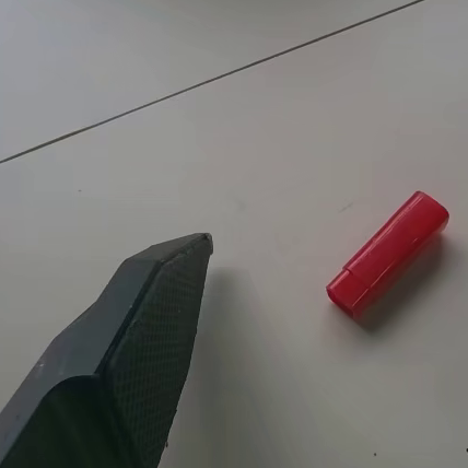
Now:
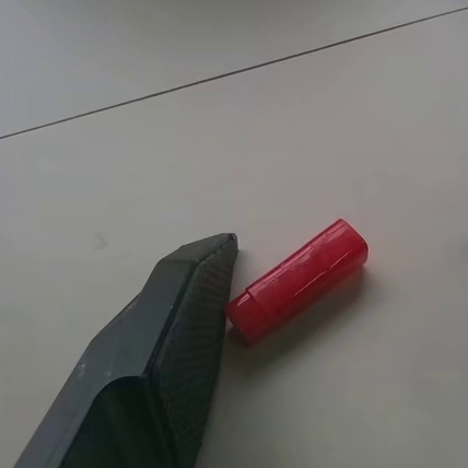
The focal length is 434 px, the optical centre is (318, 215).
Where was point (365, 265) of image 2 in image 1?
moved
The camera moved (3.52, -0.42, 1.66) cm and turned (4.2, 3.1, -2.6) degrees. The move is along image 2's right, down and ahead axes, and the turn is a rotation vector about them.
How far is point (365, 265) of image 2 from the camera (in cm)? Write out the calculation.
In image 1: it moved, so can't triangulate
Estimated depth ≈ 10.2 cm
